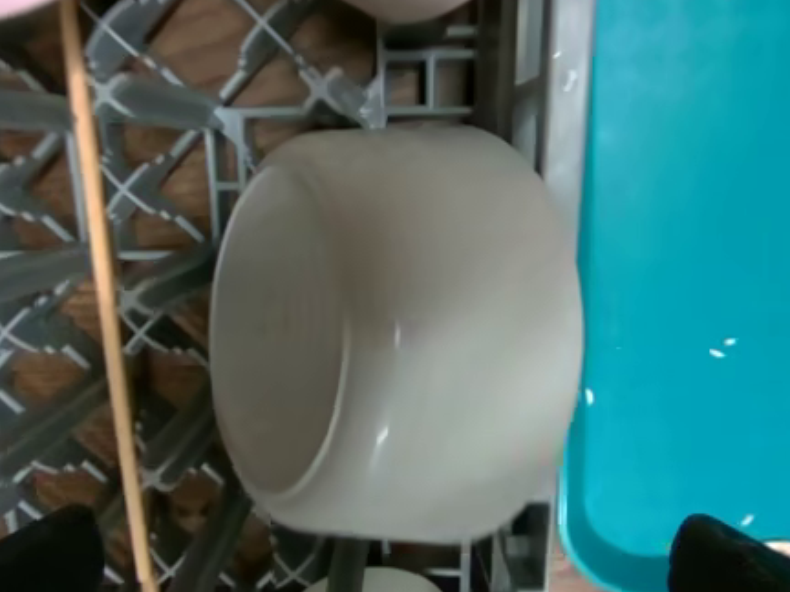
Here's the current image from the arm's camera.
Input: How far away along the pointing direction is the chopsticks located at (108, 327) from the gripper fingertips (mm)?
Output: 130 mm.
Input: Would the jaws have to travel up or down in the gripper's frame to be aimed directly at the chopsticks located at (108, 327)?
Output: Down.
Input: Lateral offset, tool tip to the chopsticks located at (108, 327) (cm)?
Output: 10.6 cm left.
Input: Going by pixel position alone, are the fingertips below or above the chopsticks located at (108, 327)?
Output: Below.
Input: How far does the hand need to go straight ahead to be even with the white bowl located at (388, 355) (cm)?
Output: 3.2 cm.
